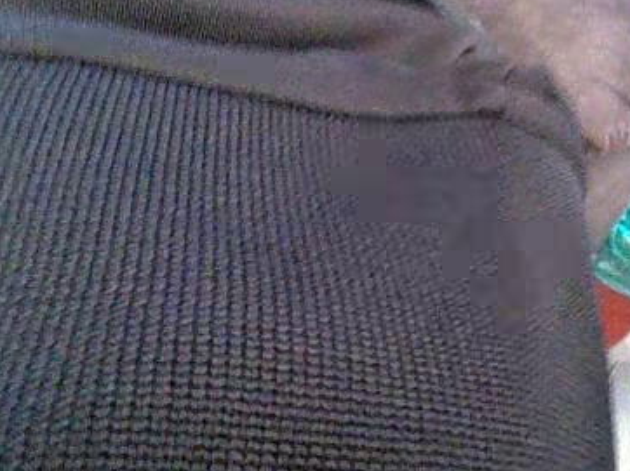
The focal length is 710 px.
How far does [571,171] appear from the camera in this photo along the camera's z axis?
0.101 meters

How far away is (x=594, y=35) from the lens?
2.244 feet

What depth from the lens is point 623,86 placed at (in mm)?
663

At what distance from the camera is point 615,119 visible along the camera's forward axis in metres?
0.665
